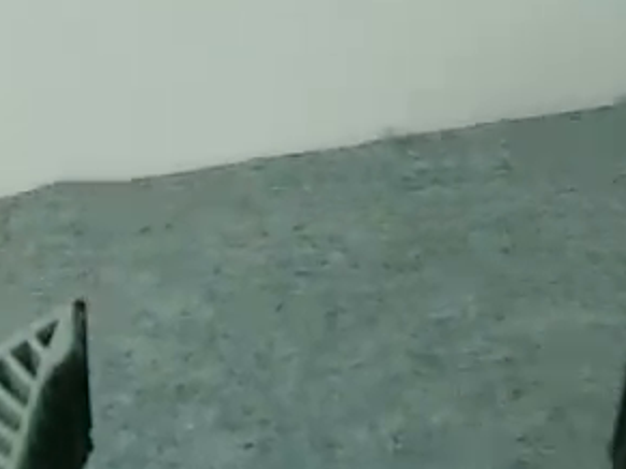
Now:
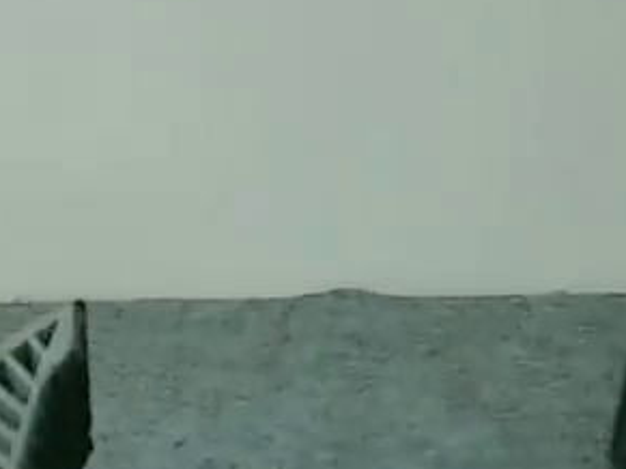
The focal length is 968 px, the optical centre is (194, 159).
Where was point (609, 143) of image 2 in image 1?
[281, 19]
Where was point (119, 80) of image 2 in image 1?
out of view
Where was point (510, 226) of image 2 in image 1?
[206, 105]
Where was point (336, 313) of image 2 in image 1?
[57, 206]
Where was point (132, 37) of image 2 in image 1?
out of view
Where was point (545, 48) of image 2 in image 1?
out of view
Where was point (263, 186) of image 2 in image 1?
out of view
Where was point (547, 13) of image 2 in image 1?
out of view
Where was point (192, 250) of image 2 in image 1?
out of view
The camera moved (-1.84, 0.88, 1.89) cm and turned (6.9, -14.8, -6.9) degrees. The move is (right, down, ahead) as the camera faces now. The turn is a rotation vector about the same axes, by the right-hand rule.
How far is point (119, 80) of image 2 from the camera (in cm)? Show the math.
In image 1: out of view, so can't triangulate
Depth by eye ≈ 51.4 cm
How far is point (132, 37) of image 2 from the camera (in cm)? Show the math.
In image 1: out of view, so can't triangulate
Depth by eye ≈ 50.5 cm
